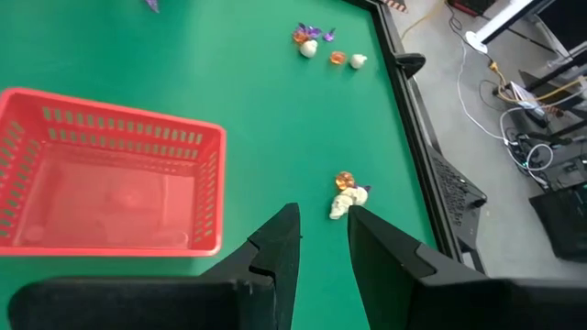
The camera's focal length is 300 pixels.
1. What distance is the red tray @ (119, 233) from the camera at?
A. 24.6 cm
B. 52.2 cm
A. 24.6 cm
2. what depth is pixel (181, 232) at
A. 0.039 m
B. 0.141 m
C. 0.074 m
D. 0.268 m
D. 0.268 m
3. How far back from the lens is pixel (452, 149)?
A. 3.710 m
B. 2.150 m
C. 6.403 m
B. 2.150 m
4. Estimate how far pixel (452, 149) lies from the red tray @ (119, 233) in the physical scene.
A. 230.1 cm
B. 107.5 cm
A. 230.1 cm
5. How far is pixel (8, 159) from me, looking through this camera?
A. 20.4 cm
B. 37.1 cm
A. 20.4 cm
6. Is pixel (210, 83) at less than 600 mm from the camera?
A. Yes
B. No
A. Yes
